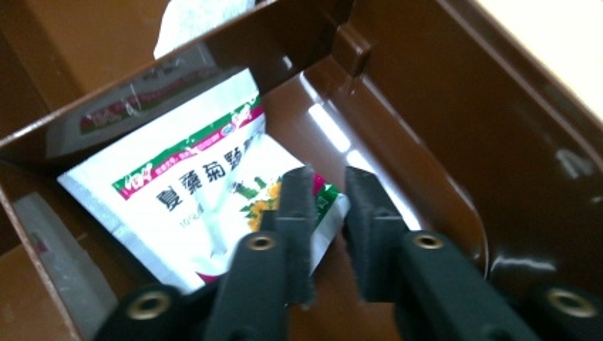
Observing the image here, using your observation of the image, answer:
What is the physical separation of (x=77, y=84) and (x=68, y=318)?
0.346 ft

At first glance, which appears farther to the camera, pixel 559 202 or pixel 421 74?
pixel 421 74

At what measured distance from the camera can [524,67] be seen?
0.082 meters

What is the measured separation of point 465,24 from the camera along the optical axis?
0.087 meters

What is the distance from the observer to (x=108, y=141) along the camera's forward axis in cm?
9.7

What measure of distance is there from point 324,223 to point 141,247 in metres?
0.054

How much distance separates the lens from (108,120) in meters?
0.090

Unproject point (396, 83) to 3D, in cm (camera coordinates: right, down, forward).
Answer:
(3.9, -3.6, 12.6)

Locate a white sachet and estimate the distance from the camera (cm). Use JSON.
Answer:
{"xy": [185, 206], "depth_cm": 10.3}

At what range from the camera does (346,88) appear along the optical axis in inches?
5.52

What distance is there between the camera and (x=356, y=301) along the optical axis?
0.383 ft

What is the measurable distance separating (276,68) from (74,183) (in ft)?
0.265

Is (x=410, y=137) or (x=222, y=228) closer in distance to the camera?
(x=222, y=228)

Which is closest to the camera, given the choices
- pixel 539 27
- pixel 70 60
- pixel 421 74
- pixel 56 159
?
pixel 56 159

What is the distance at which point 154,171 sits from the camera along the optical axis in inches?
4.10

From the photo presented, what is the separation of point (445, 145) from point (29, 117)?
160 mm

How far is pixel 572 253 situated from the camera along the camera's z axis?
0.095m

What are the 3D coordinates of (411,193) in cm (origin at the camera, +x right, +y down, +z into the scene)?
(4.6, 1.0, 12.9)
